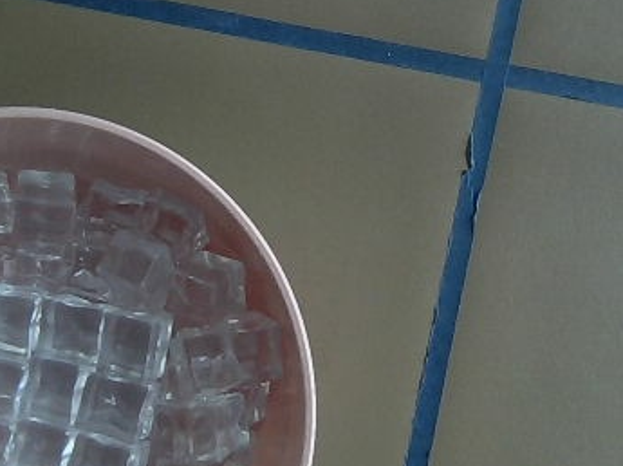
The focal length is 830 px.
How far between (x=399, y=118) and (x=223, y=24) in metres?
0.09

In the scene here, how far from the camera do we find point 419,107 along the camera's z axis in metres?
0.37

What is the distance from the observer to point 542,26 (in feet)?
1.21

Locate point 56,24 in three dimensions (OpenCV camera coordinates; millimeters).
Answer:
(-114, -94, 385)

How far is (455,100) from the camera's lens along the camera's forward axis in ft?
1.21

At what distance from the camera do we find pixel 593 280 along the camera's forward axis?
0.36 meters

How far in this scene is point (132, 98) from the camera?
0.38 metres

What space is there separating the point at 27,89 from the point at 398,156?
16.9 cm

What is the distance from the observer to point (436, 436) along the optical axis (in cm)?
36.0

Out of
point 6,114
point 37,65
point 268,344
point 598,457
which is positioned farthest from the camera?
point 37,65

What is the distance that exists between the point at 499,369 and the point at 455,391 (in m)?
0.02

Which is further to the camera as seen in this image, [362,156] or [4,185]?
[362,156]

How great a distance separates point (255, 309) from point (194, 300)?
0.078 feet

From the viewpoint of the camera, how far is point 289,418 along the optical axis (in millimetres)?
313

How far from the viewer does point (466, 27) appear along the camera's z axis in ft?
1.22

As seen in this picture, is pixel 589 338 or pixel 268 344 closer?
pixel 268 344

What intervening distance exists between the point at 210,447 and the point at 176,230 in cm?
8.4

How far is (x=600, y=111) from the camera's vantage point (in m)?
0.36

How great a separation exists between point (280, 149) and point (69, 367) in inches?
5.13

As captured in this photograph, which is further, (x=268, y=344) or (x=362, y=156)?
(x=362, y=156)

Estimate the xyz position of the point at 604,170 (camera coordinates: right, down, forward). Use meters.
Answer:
(0.128, -0.027, 0.362)

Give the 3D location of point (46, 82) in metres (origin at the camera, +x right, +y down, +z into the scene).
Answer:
(-0.119, -0.068, 0.384)

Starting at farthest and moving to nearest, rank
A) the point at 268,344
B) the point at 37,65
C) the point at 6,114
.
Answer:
the point at 37,65
the point at 268,344
the point at 6,114
